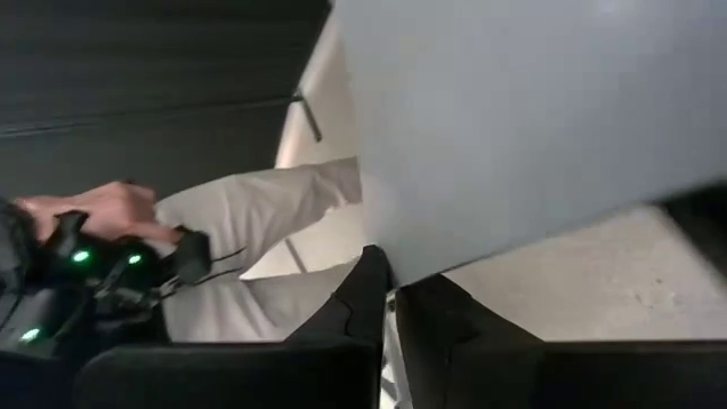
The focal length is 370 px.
The range from the camera to point (77, 48) is 32 in.
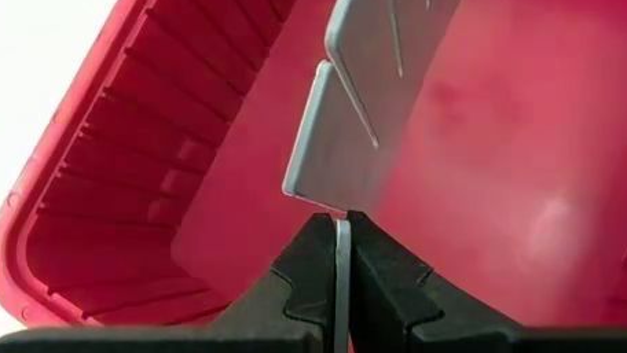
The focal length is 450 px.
The range from the camera to point (620, 236) is 15 in.
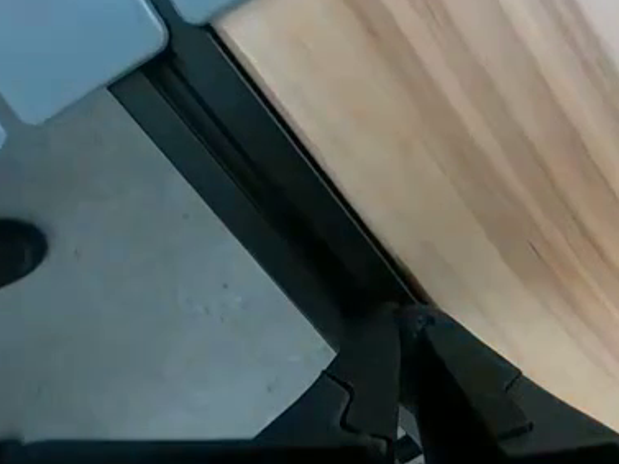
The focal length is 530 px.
The range from the camera to point (265, 154) is 4 in.
